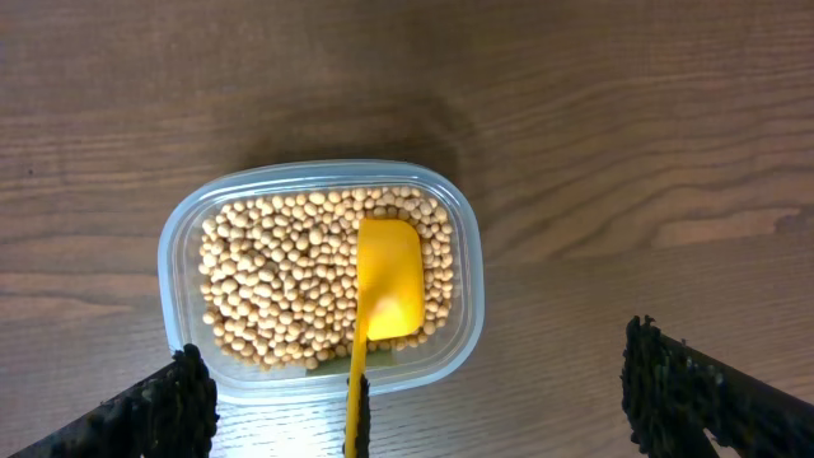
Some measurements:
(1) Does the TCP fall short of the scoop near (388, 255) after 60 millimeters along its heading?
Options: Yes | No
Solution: Yes
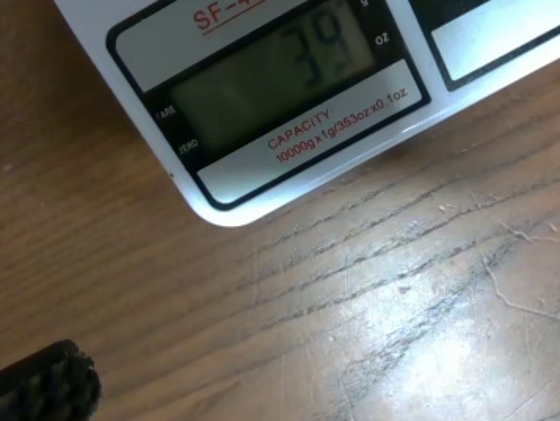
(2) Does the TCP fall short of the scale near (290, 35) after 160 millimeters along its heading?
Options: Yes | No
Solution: No
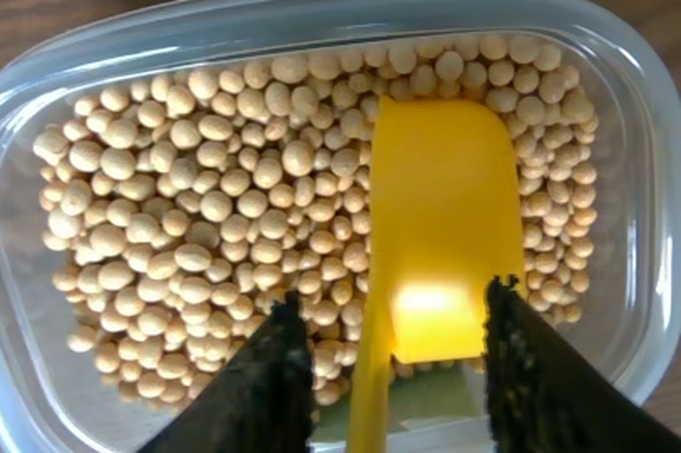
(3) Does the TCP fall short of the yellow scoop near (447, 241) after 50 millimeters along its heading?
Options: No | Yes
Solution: No
